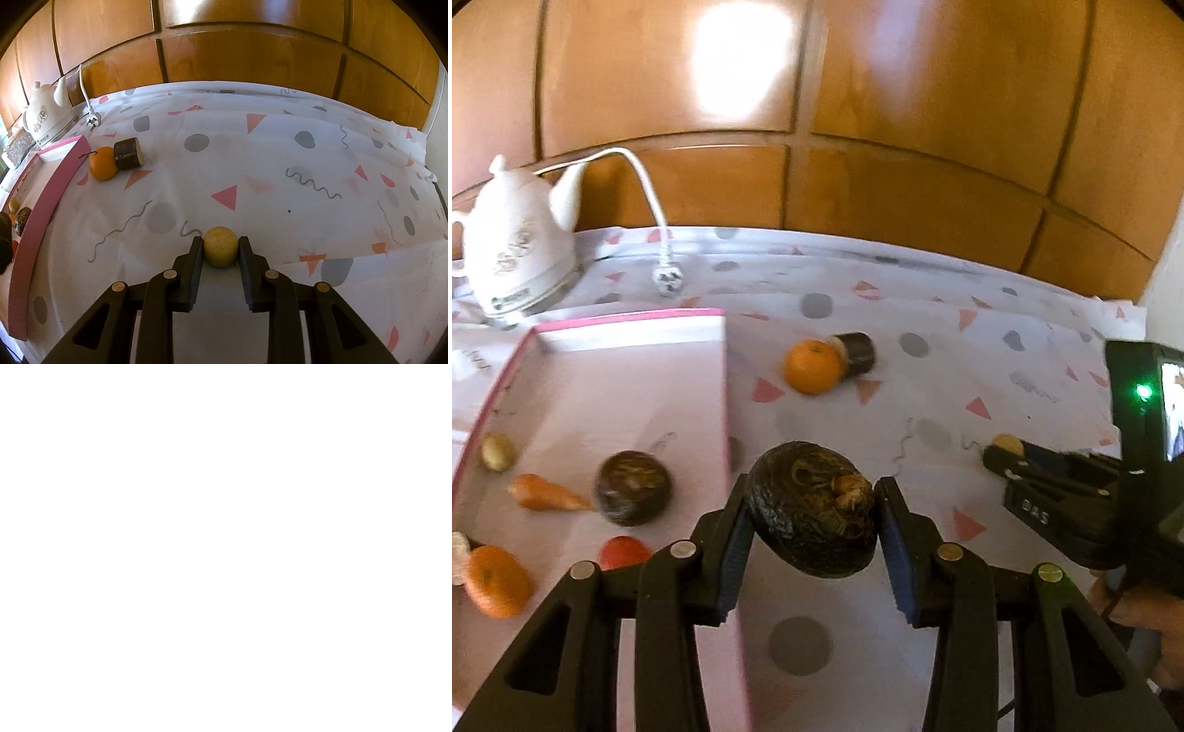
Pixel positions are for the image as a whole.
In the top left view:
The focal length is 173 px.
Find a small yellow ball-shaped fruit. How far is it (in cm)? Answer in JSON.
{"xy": [221, 246], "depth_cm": 10.8}
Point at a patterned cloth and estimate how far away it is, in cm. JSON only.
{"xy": [280, 174], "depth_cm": 17.1}
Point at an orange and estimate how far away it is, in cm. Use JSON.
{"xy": [102, 164], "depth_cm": 15.4}
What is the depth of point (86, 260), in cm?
11.0
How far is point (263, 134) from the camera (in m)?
0.209
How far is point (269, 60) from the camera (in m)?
0.254
